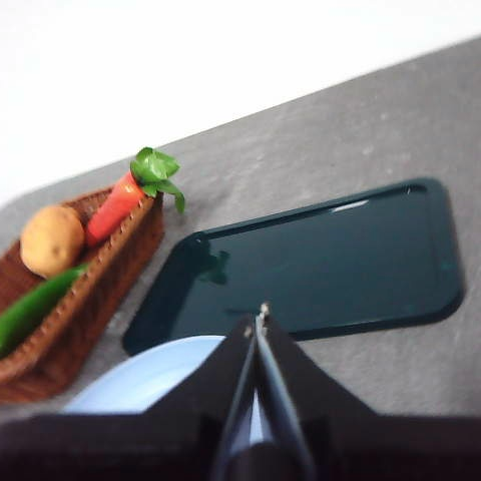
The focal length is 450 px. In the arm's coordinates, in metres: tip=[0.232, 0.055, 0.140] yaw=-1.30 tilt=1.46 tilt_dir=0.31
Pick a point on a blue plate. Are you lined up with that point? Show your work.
Blue plate: at (154, 375)
Going straight down, the gripper lands: below the image
Gap right in the image ≈ -0.127 m
Gap up in the image ≈ 0.146 m
Image right, in the arm's axes = (cos(yaw), sin(yaw)) = (cos(-1.30), sin(-1.30)) = (0.267, -0.964)
Image up, in the arm's axes = (-sin(yaw), cos(yaw)) = (0.964, 0.267)
Move = gap right * image right + gap up * image up = -0.127 * (0.267, -0.964) + 0.146 * (0.964, 0.267) = (0.107, 0.161) m
New position = tip + move = (0.232, 0.055) + (0.107, 0.161) = (0.339, 0.216) m
Distance to move = sqrt(0.107^2 + 0.161^2) = 0.193 m
Lined up (within 0.02 m)? 0.193 >= 0.02, so no
